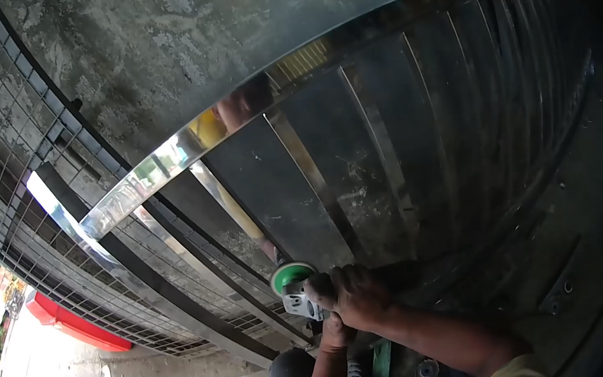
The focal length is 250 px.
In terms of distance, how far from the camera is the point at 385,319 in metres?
0.335

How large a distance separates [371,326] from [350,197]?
45.9 cm

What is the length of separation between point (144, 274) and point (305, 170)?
360 millimetres

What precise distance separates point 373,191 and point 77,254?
955 mm

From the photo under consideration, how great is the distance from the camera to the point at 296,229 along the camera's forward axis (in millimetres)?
789

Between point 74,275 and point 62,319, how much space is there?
1.859 ft

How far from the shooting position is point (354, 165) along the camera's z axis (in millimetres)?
695

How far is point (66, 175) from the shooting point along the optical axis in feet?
1.379

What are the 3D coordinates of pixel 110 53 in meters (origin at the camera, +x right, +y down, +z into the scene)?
(-0.368, -0.276, 0.335)

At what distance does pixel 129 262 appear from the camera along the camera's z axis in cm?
37.3

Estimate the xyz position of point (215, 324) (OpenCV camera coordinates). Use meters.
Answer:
(-0.186, 0.315, 0.490)

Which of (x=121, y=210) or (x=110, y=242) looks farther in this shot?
(x=110, y=242)

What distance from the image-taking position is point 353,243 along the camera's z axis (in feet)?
1.547

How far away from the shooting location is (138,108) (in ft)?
1.410

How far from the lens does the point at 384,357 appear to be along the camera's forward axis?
67.4cm

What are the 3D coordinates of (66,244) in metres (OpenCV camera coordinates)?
(-0.674, 0.172, 0.472)

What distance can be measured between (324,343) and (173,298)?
12.39 inches

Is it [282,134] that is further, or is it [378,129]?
[378,129]

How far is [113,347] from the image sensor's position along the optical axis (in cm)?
111.8

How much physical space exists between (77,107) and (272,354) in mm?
770
